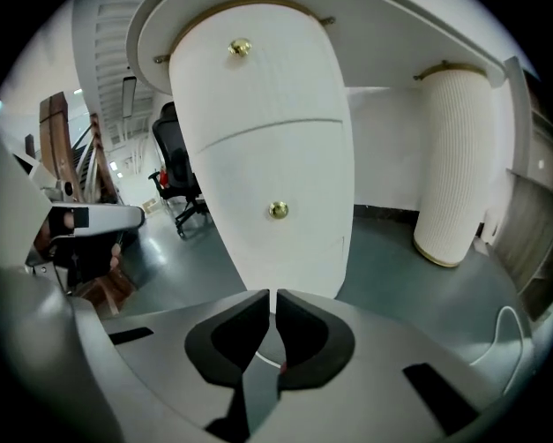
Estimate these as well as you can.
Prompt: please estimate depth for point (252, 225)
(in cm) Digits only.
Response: 21.1

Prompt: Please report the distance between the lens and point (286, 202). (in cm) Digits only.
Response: 19.1

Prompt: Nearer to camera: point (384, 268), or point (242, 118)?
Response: point (242, 118)

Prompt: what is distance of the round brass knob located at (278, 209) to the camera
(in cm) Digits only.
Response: 19.3

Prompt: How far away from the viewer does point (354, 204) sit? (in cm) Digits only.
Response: 75.0

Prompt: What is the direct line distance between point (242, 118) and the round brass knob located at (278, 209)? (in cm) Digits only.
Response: 13.1

